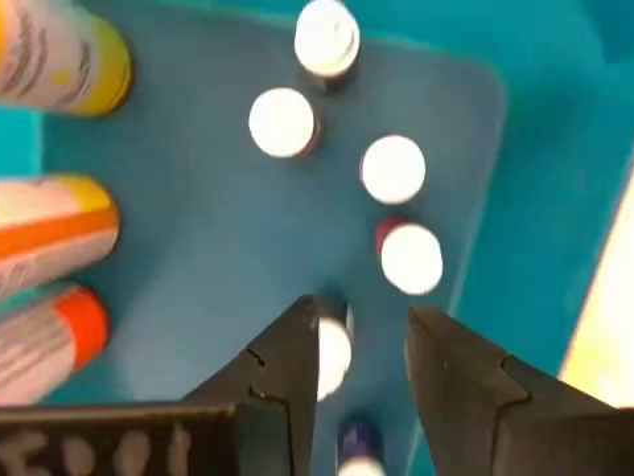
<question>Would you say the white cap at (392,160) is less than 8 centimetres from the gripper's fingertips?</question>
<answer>Yes</answer>
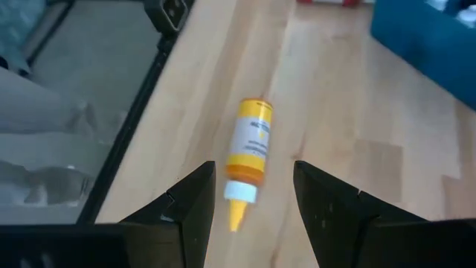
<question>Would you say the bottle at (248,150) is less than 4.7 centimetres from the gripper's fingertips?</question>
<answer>No</answer>
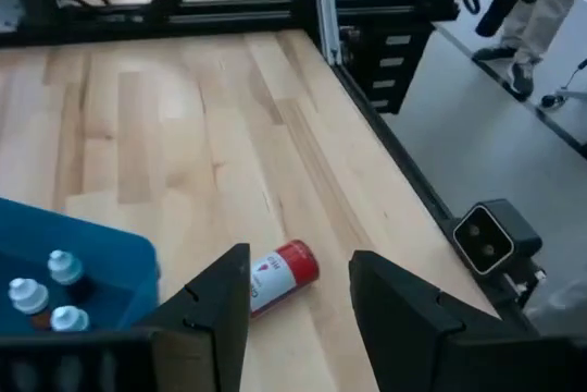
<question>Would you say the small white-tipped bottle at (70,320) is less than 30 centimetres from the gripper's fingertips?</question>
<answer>Yes</answer>
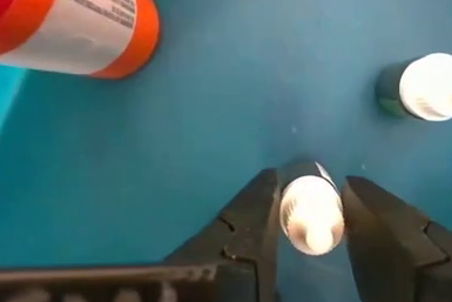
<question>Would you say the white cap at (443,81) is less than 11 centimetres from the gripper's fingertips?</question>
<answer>Yes</answer>
